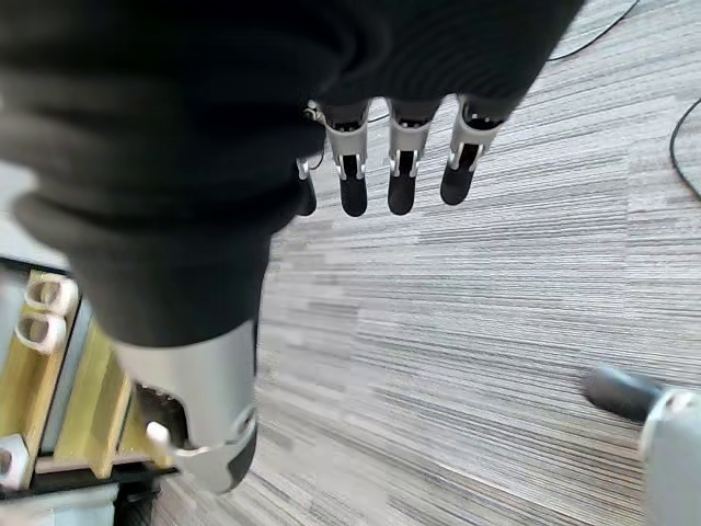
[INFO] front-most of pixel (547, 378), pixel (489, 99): pixel (489, 99)
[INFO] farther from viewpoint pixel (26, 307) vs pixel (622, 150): pixel (26, 307)
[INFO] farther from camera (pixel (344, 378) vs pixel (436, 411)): pixel (344, 378)
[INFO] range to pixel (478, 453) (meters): 0.58
